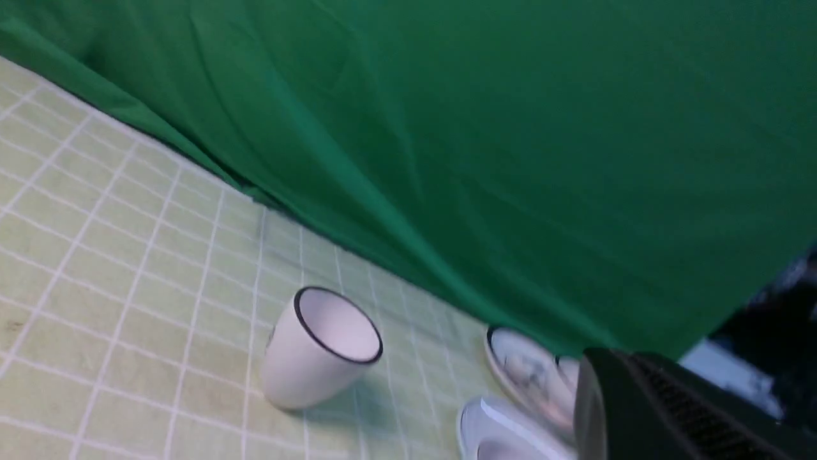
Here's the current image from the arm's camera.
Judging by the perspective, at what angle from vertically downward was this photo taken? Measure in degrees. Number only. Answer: 71
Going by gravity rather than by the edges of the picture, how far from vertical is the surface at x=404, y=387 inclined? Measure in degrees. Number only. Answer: 90
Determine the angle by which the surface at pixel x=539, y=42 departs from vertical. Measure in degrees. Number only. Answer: 1
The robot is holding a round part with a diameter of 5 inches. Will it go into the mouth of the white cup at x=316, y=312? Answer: no
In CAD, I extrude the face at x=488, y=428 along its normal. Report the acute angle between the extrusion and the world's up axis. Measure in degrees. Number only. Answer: 12
